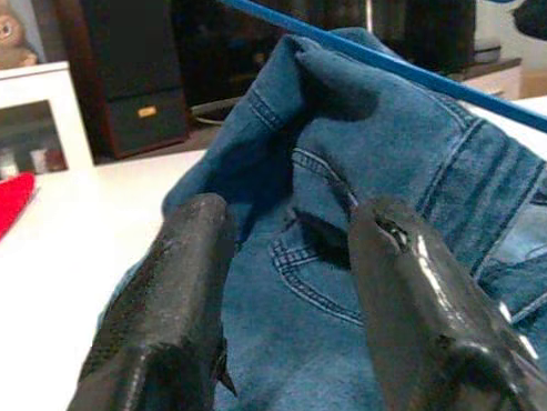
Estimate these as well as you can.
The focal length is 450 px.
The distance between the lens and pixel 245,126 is 28.8 cm.
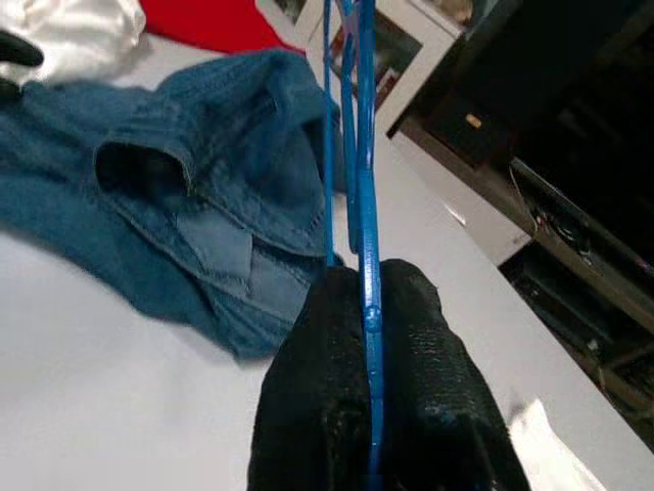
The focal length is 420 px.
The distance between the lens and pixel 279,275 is 39.3 cm.
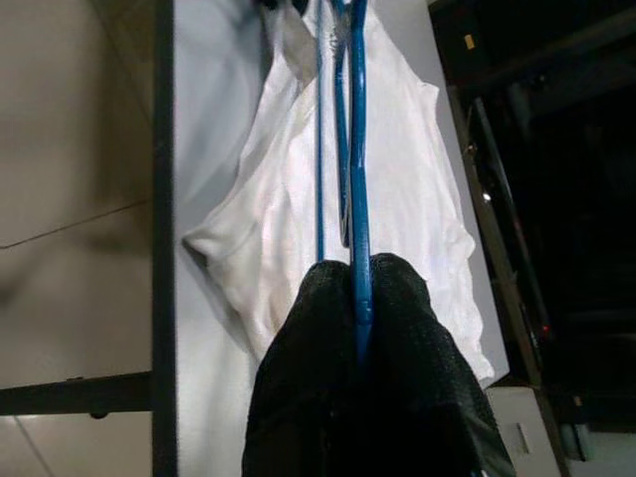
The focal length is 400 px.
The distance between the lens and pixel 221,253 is 19.2 cm.
